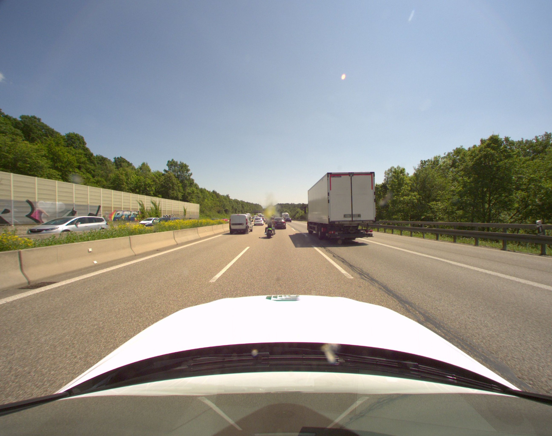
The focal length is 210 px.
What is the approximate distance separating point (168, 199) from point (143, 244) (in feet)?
175

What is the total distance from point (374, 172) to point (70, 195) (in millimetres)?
34438

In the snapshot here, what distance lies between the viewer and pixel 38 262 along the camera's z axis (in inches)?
208

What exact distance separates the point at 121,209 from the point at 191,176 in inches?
1386

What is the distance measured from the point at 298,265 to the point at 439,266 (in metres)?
4.21

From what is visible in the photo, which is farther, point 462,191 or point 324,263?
point 462,191

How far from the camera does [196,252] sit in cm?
935

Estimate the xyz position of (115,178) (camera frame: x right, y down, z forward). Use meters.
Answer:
(-37.43, -8.67, 47.09)

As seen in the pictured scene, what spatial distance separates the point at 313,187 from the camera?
1575cm

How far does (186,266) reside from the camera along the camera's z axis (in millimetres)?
6712

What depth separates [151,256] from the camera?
27.6 feet

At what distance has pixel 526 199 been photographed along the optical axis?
17471 millimetres

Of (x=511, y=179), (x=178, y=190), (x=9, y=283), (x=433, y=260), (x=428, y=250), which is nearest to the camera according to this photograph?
(x=9, y=283)

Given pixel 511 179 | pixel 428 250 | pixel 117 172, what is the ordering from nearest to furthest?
pixel 428 250, pixel 511 179, pixel 117 172

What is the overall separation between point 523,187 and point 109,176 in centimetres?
6608

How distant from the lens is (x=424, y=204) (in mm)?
26143

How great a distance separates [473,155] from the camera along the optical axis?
60.7ft

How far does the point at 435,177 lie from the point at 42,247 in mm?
34271

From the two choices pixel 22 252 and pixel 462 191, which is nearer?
pixel 22 252

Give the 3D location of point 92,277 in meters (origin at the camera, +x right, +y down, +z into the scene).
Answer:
(-5.00, 1.60, 5.52)

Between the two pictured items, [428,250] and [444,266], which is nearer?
[444,266]

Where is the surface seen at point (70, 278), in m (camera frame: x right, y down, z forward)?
(-5.53, 1.60, 5.46)

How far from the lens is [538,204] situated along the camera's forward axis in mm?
15544
